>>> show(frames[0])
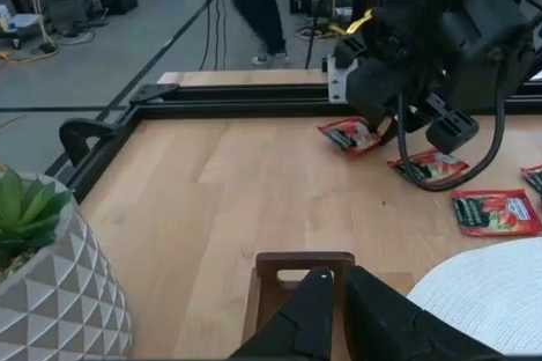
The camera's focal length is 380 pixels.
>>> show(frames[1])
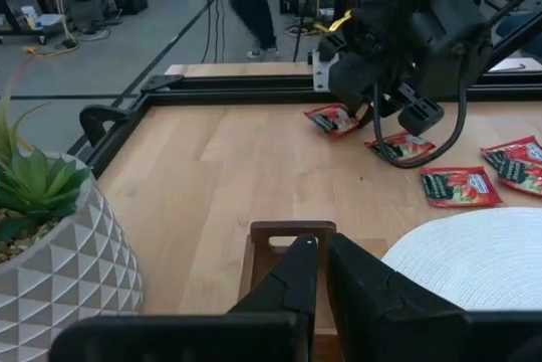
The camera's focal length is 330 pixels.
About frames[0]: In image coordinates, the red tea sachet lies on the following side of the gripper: right.
